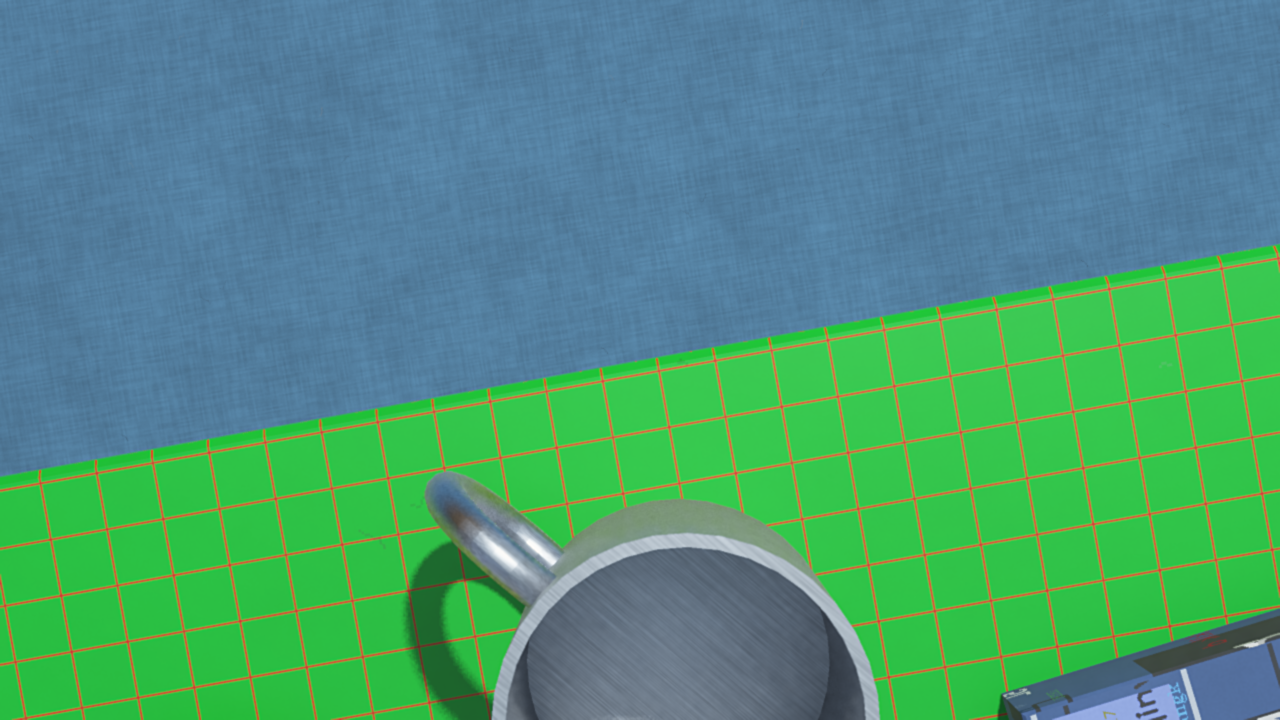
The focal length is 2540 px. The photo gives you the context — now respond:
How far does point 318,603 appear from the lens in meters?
0.672

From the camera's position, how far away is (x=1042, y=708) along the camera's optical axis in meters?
0.636

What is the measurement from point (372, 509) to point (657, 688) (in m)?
0.089

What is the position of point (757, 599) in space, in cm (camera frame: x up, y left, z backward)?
(-6.3, -3.1, -66.8)

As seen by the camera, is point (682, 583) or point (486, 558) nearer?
point (486, 558)

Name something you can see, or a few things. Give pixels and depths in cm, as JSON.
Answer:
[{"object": "mug", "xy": [659, 615], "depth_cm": 66.8}]

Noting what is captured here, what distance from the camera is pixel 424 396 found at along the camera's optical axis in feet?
5.221

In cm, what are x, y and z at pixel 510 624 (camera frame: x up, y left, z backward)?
(-7.0, 3.4, -67.2)

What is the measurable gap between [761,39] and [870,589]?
953 mm

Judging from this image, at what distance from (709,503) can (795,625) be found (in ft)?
0.130

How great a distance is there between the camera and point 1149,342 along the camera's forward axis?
671 mm

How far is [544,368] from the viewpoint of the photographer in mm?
1591

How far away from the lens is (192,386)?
1591mm

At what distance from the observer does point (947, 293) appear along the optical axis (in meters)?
1.591

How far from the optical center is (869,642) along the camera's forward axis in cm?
67.2

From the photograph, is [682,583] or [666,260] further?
[666,260]

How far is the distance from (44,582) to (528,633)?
17.5cm

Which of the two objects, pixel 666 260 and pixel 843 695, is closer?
pixel 843 695
